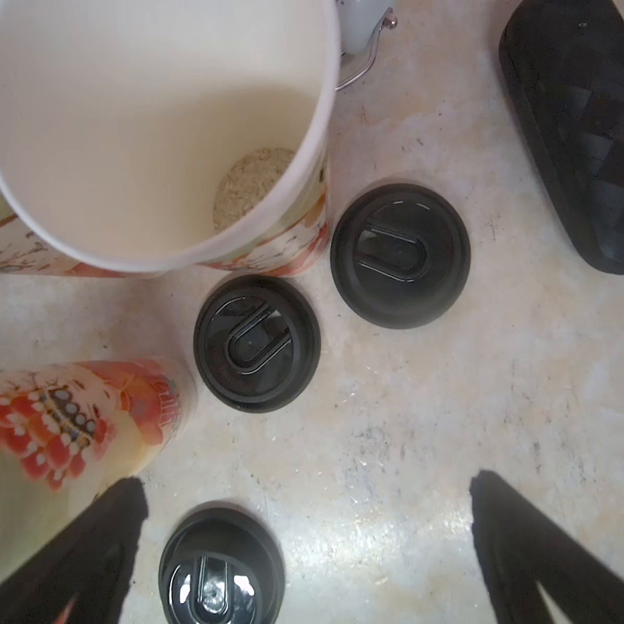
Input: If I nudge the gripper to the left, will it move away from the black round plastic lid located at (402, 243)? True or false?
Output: True.
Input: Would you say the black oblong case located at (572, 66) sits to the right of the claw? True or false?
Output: True.
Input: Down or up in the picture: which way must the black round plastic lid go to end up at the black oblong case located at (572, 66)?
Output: Up.
